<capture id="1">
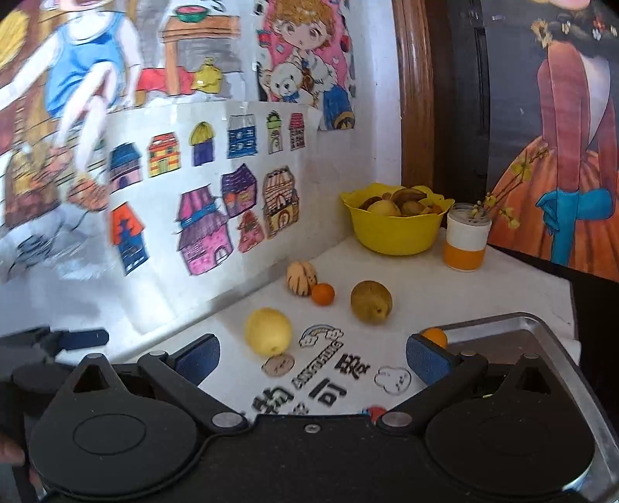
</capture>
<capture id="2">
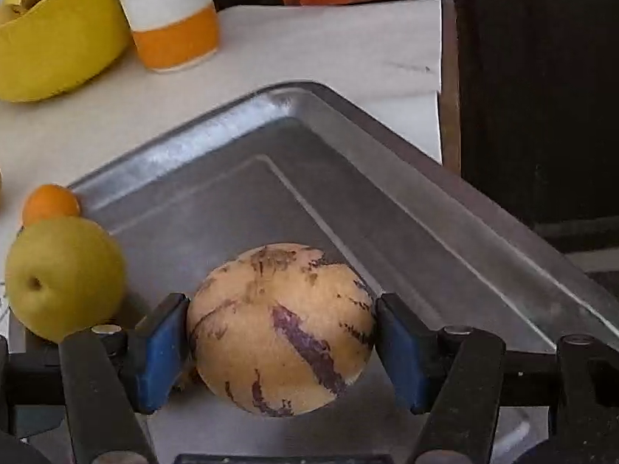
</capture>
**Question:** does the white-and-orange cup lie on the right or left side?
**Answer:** left

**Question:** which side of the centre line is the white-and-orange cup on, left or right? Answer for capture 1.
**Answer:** right

